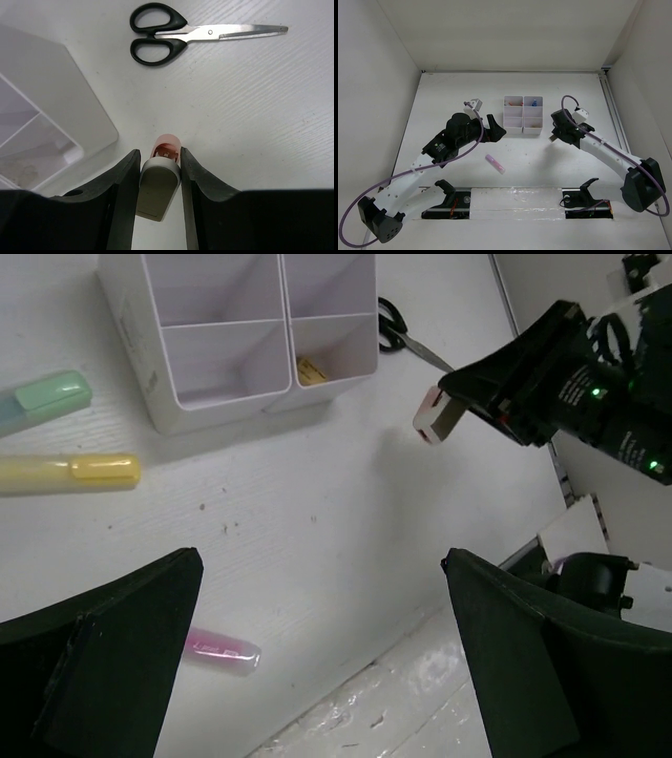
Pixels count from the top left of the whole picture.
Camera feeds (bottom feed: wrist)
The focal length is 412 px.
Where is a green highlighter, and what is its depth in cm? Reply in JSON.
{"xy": [42, 400], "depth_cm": 27.6}
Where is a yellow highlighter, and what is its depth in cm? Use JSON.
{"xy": [70, 473], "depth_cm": 28.1}
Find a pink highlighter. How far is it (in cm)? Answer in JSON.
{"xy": [221, 650], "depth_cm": 33.1}
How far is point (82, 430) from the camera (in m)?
0.301
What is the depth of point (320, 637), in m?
0.391
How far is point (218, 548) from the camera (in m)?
0.347
